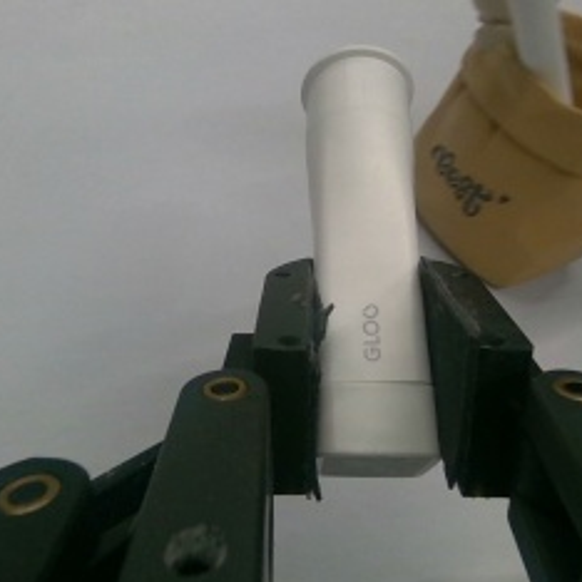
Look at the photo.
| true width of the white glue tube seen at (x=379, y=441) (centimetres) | 1.7 |
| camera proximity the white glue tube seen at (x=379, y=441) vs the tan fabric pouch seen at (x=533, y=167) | white glue tube |
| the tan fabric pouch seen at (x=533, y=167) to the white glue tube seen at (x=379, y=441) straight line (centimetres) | 13.0 |
